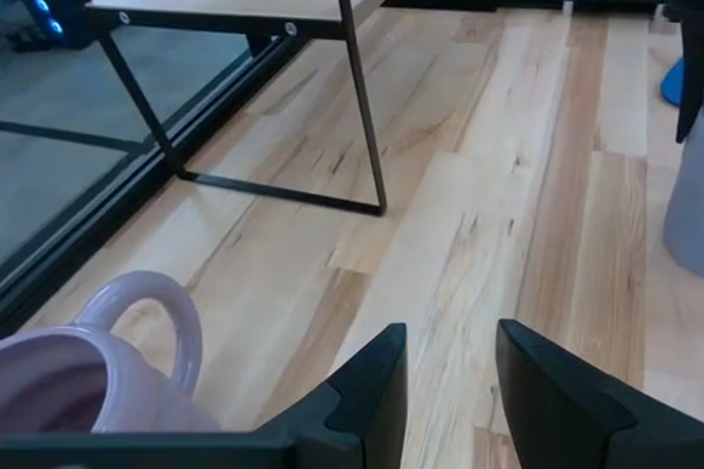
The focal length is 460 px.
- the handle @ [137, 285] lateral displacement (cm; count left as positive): 13.8
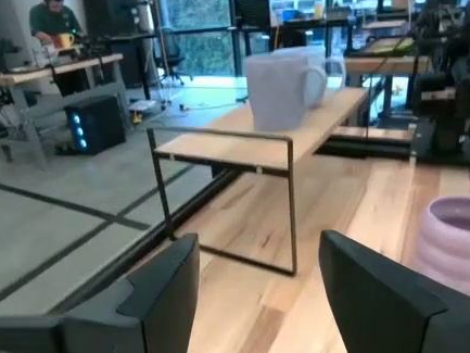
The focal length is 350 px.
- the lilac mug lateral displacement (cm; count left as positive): -24.3
